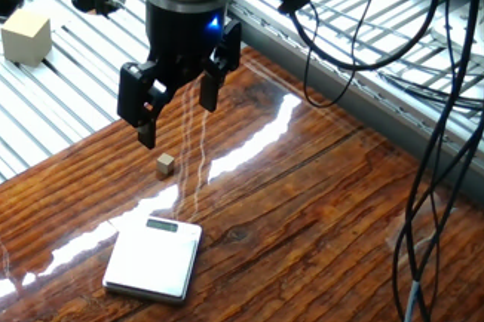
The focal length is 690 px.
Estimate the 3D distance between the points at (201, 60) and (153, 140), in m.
0.10
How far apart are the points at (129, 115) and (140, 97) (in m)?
0.03
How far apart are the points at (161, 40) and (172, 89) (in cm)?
5.5
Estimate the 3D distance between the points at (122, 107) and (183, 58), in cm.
7.5
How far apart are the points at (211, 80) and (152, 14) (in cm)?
13.3
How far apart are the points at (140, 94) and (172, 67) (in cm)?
4.3
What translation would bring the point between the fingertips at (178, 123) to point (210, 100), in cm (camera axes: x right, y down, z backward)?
3.4, -2.7, -0.7
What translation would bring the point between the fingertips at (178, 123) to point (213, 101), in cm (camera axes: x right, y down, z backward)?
3.7, -2.5, -0.4
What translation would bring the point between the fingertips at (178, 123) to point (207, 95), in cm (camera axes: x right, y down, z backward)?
3.1, -3.2, -0.6
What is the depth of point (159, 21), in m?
0.61
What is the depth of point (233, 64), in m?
0.72
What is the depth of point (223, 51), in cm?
72.9
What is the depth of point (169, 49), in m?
0.63
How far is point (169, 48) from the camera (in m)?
0.63
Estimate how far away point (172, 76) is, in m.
0.66
